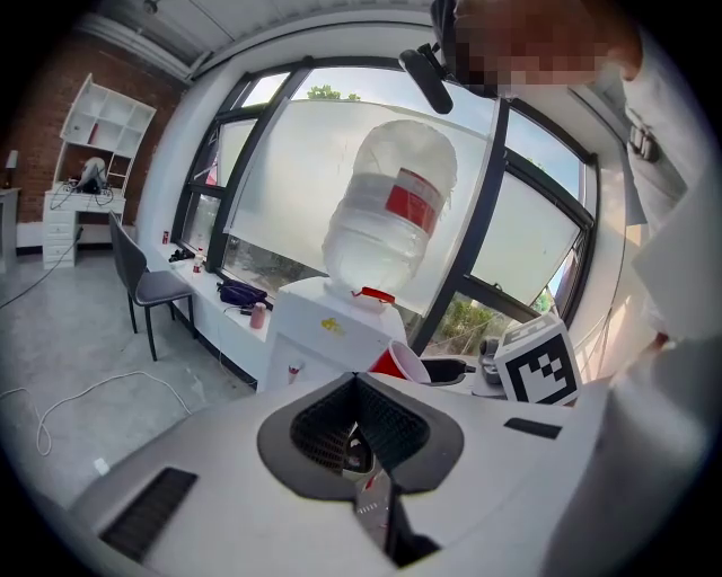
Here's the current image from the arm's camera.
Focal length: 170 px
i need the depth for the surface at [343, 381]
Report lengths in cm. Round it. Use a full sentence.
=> The surface at [343, 381] appears at a camera distance of 9 centimetres.
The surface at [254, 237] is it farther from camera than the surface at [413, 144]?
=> Yes
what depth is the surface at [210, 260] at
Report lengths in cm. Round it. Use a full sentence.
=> The camera's distance to the surface at [210, 260] comes out to 115 centimetres.
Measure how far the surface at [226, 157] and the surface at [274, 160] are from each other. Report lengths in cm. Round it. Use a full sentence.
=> The real-world distance between the surface at [226, 157] and the surface at [274, 160] is approximately 82 centimetres.
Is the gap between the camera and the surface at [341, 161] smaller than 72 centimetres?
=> No
